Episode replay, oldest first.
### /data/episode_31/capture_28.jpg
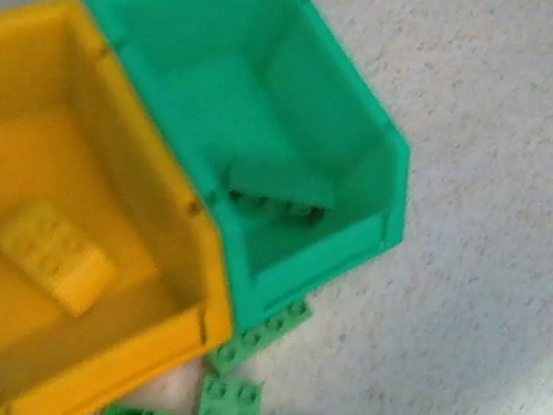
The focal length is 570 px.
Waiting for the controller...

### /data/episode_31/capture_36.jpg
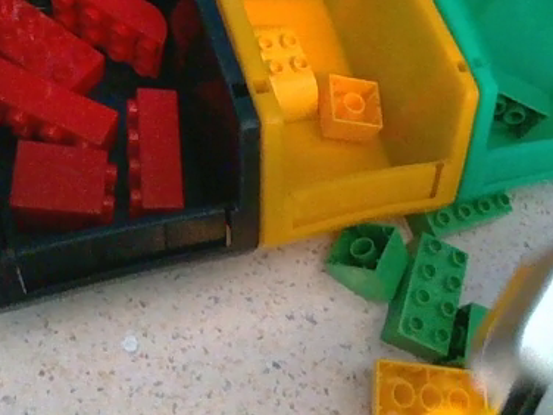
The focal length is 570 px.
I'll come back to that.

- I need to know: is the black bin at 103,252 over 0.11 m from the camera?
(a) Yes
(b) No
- a
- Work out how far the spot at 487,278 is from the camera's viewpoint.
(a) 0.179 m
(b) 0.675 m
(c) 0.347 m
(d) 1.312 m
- c
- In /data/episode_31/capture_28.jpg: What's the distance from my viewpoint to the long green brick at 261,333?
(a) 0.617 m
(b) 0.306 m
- b
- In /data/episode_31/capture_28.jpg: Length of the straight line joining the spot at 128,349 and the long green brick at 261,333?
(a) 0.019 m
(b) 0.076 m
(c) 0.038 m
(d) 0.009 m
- b
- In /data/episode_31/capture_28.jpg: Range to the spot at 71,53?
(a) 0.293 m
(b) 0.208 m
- a
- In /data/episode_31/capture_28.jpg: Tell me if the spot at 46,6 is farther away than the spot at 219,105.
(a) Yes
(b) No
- b
